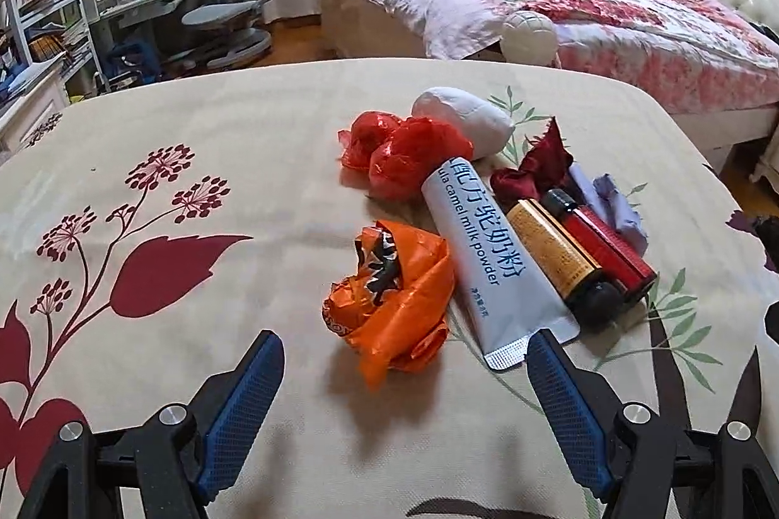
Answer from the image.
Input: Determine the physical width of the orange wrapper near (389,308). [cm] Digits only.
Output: 4
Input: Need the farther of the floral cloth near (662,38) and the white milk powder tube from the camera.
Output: floral cloth
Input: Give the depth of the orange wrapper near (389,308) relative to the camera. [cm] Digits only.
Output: 12
